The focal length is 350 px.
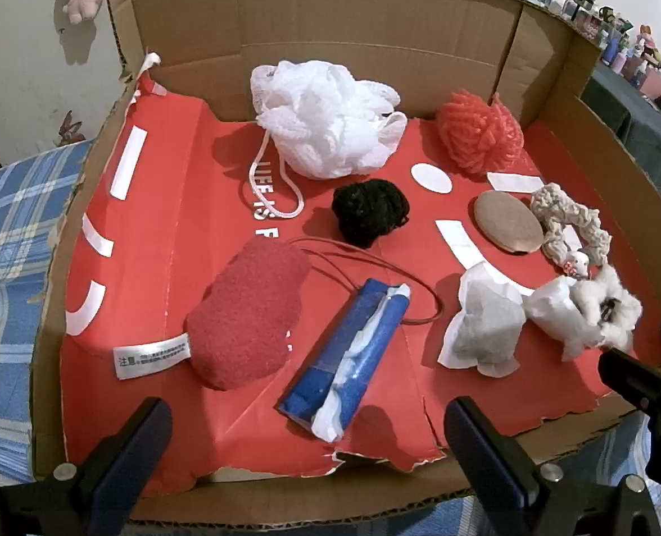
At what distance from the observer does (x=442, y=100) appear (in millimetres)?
262

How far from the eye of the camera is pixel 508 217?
0.21 metres

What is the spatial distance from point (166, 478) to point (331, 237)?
148 millimetres

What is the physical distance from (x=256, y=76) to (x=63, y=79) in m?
1.18

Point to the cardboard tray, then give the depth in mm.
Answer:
(419, 43), 216 mm

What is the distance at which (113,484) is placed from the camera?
0.190 feet

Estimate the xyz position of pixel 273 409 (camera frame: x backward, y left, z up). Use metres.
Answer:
(-0.139, 0.024, -0.061)

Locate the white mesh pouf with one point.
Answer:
(326, 119)

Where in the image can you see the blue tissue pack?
(346, 357)

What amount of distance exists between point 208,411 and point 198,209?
0.370 ft

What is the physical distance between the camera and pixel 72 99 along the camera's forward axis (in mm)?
845

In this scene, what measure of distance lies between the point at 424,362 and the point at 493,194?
14.0 centimetres

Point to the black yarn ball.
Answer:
(369,211)

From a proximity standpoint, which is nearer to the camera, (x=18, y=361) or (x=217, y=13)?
(x=18, y=361)

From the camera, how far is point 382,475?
0.11 meters

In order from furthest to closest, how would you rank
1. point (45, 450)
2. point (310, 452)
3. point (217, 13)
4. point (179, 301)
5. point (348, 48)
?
point (348, 48)
point (217, 13)
point (179, 301)
point (310, 452)
point (45, 450)

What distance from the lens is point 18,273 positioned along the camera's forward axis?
162mm

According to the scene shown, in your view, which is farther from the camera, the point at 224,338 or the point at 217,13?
the point at 217,13

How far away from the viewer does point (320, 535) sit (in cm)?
10.7

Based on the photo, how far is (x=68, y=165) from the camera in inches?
8.82

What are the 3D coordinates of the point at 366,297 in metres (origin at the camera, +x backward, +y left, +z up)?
(-0.159, -0.017, -0.014)
